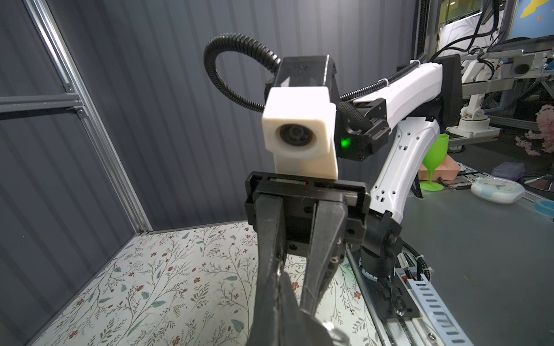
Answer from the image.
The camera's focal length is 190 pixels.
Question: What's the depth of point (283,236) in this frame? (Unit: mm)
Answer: 157 mm

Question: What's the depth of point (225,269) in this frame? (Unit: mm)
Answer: 508 mm

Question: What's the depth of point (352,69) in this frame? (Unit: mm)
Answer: 576 mm

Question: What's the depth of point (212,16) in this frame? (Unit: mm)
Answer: 528 mm

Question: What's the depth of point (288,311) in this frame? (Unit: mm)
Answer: 69 mm

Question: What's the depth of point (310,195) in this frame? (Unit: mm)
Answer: 144 mm

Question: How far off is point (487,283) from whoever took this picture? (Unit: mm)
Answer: 375 mm

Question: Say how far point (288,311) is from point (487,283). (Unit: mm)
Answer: 529 mm

